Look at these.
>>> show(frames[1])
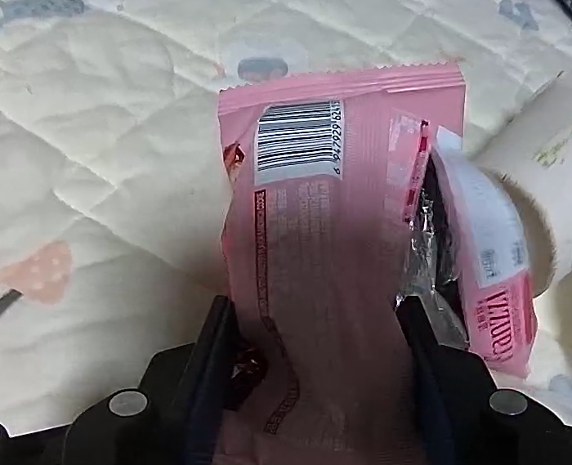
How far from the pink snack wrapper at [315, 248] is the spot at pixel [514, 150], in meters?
Looks like 0.094 m.

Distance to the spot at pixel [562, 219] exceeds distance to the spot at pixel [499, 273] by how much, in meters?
Approximately 0.021 m.

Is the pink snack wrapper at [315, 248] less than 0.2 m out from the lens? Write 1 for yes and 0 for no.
1

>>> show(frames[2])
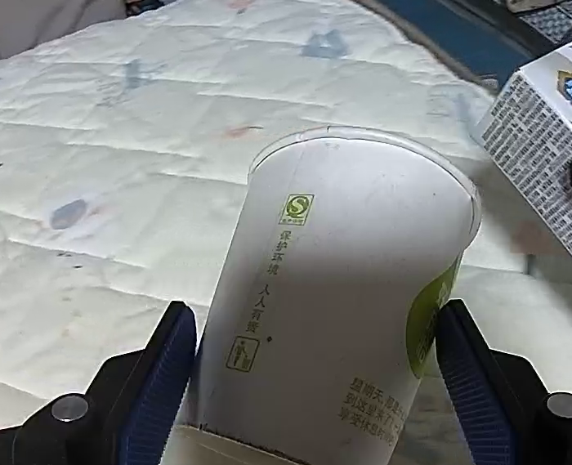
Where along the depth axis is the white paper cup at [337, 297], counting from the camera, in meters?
0.109 m, roughly.

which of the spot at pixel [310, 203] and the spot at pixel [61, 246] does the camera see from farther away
Farther: the spot at pixel [61, 246]

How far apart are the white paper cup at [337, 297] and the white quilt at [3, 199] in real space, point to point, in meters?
Around 0.241 m.

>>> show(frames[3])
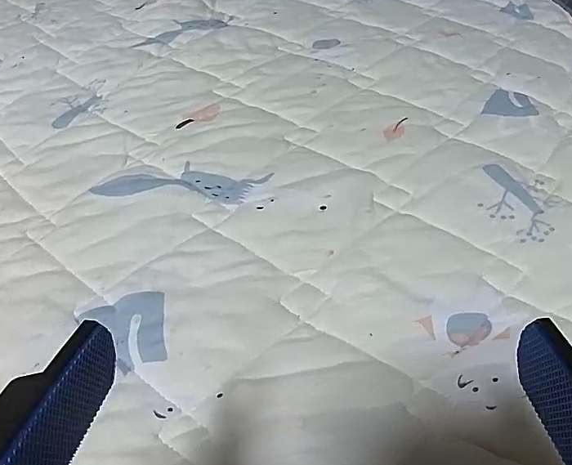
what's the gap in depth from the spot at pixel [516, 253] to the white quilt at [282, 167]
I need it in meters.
About 0.046 m.

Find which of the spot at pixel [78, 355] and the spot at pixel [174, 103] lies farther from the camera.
The spot at pixel [174, 103], I'd say.

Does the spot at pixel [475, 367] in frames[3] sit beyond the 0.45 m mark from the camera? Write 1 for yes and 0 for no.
0

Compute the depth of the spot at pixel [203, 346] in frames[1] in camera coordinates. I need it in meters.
About 0.100 m from the camera.

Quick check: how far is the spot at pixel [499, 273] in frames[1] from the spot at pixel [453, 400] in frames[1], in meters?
Approximately 0.049 m.

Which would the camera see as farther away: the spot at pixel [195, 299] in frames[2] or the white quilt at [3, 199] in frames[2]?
Probably the white quilt at [3, 199] in frames[2].

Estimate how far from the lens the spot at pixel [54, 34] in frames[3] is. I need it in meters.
That's 0.420 m.

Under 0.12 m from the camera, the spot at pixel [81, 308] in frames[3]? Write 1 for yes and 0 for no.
0

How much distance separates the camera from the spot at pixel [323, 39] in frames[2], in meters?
Around 0.373 m.

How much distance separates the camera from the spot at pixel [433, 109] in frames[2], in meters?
I'd say 0.317 m.

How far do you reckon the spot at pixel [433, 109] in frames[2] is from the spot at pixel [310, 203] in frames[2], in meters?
0.228 m

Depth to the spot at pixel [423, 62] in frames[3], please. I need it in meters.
It's about 0.364 m away.

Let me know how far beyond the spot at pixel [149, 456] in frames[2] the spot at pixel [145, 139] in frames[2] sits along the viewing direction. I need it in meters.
It's 0.216 m farther away.

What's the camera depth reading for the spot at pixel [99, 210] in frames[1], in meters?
Roughly 0.160 m.

